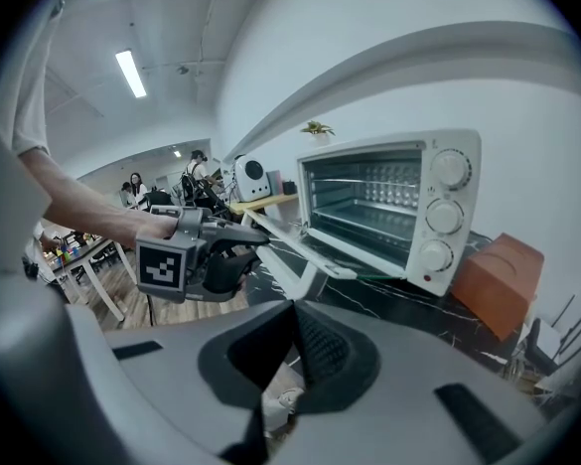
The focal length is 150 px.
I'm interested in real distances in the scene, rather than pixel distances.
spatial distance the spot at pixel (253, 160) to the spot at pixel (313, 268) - 1.35 meters.
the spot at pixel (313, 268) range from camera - 0.16 meters.
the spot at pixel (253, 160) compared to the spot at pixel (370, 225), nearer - The spot at pixel (370, 225).
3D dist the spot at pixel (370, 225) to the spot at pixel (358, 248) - 0.07 meters.
